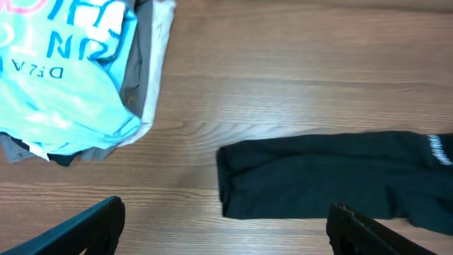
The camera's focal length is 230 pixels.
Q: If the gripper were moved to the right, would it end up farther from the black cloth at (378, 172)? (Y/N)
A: N
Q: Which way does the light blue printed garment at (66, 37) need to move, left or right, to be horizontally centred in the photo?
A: Right
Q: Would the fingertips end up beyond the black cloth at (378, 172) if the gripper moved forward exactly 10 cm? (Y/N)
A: N
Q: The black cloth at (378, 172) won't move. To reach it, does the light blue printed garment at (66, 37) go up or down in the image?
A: Down
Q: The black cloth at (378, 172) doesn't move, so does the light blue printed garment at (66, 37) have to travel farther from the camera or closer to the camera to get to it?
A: Farther
